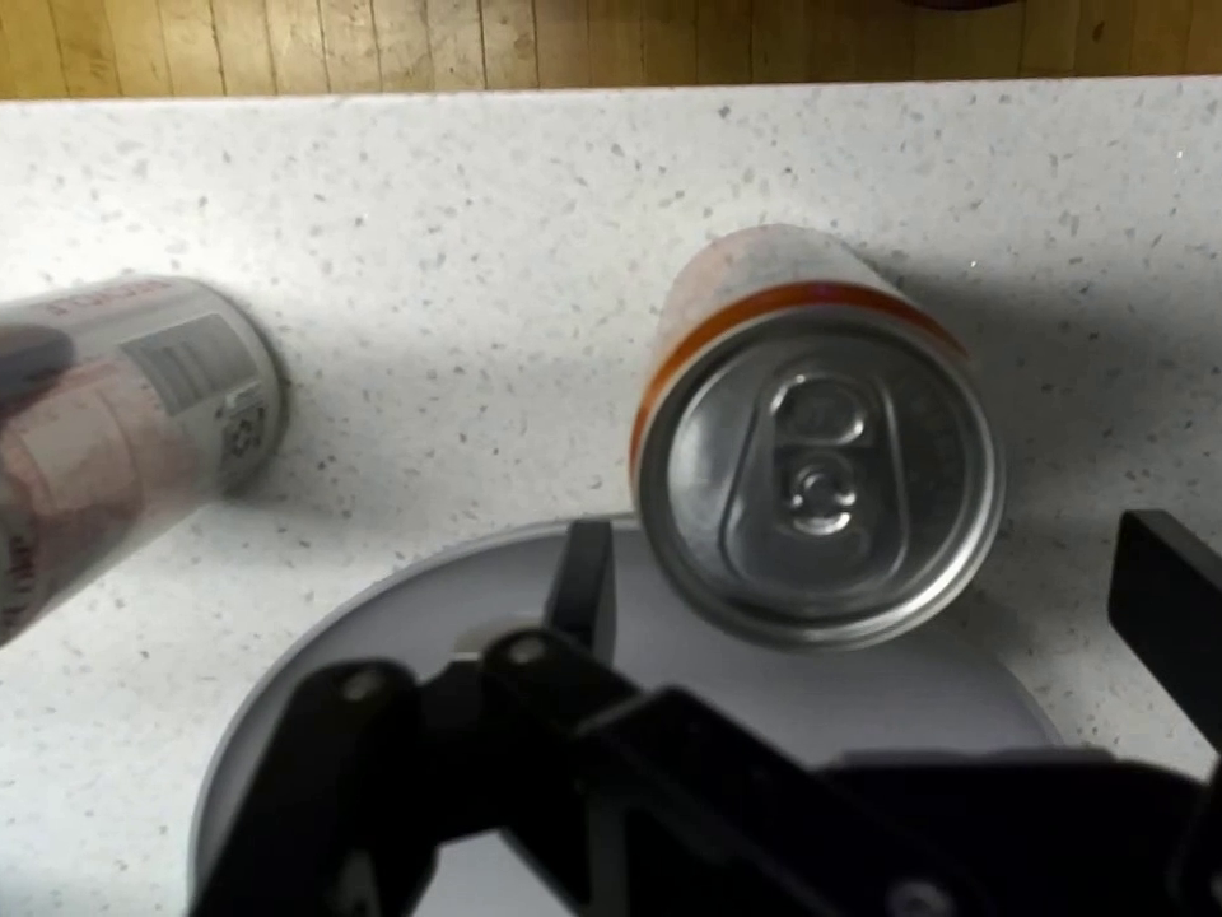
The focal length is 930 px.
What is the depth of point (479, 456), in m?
0.248
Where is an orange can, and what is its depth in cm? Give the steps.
Location: (814, 443)
Endpoints: (640, 401), (1003, 489)
Apparent size = √((1003 - 640)² + (489 - 401)²) = 374 px
True size ≈ 5.5 cm
Depth = focal length × true size / apparent size = 930 × 5.5 / 374 = 13.7 cm
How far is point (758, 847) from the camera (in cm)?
7.7
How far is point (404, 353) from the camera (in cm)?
23.9
